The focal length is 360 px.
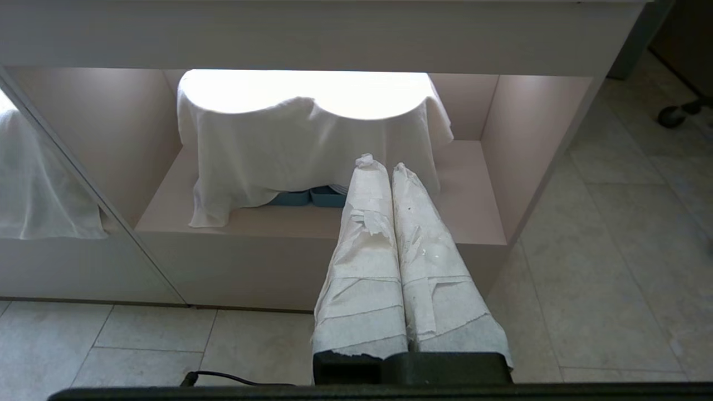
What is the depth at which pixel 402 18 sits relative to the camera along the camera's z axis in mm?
417

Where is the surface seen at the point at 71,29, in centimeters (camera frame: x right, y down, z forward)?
(-36.0, -21.5, 44.8)

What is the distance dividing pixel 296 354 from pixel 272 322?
12.2cm

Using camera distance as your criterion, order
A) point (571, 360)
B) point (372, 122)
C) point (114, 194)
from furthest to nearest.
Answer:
point (571, 360) > point (114, 194) > point (372, 122)

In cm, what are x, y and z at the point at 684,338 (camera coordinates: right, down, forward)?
(95.8, 40.5, 104.8)

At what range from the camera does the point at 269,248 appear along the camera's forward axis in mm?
824

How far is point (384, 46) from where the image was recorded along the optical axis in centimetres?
44.6

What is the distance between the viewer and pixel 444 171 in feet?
2.982

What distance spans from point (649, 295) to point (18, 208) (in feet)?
5.729

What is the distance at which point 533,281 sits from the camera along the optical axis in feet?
3.778

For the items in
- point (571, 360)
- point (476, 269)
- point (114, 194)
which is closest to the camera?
point (114, 194)

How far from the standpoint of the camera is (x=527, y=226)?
50.46 inches

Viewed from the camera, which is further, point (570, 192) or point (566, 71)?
point (570, 192)

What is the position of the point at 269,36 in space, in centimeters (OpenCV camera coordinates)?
(-10.9, -20.3, 44.2)

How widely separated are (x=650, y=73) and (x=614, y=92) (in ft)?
1.019

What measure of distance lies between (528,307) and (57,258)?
1.307m

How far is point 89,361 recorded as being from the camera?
1.003 meters

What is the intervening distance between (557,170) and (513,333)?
737 mm

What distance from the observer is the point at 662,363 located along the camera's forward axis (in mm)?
1003

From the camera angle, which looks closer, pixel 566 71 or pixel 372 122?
pixel 566 71

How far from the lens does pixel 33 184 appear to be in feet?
2.505

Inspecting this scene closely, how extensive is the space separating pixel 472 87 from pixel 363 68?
497 mm

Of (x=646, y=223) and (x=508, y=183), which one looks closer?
(x=508, y=183)
